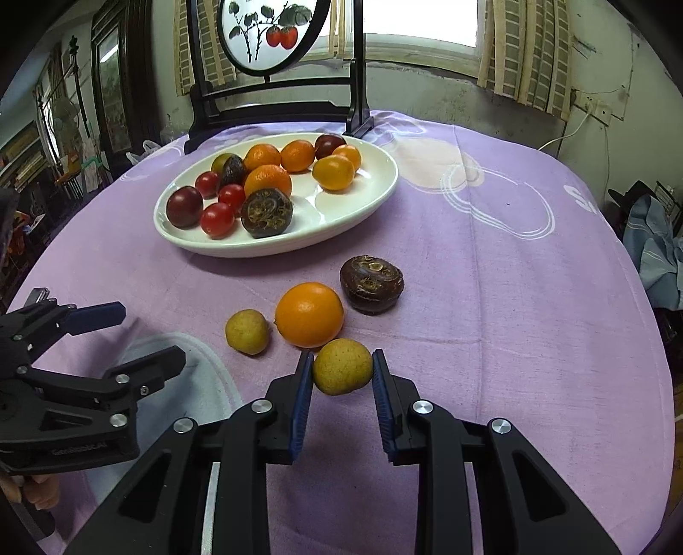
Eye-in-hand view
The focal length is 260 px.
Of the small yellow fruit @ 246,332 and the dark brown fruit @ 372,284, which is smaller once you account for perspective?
The small yellow fruit
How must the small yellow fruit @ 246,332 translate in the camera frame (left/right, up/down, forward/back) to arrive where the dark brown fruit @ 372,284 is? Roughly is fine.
Right: 0.07 m / up: 0.03 m / forward: 0.02 m
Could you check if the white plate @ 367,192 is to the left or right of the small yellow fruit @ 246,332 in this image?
Right
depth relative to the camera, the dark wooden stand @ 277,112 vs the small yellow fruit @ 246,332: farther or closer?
Farther
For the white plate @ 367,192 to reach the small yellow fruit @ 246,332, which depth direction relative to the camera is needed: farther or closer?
Closer
